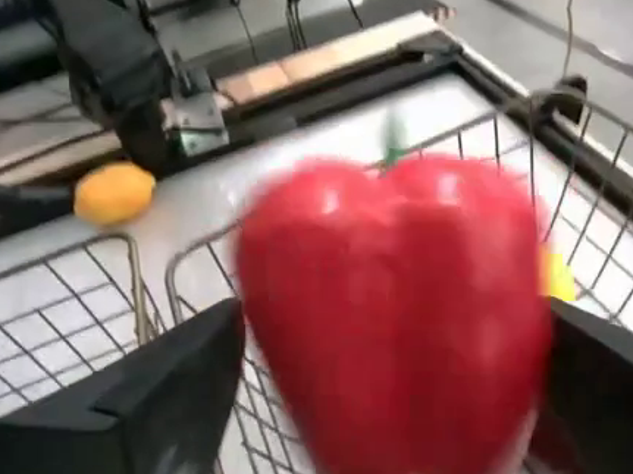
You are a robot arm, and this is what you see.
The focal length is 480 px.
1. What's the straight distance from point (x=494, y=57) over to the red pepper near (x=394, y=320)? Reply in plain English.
The red pepper near (x=394, y=320) lies at a distance from point (x=494, y=57) of about 2.617 metres.
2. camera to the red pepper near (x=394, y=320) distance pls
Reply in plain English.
The image puts the red pepper near (x=394, y=320) at a depth of 0.088 metres.
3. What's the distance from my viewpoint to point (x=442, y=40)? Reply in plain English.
Seen from the camera, point (x=442, y=40) lies at a depth of 0.610 metres.
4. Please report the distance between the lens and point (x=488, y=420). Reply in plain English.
The camera depth at point (x=488, y=420) is 0.088 metres.
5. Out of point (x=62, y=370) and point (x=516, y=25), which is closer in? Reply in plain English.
Comparing point (x=62, y=370) and point (x=516, y=25), the smaller distance from the camera belongs to point (x=62, y=370).
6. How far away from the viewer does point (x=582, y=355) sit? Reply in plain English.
The camera is separated from point (x=582, y=355) by 0.082 metres.
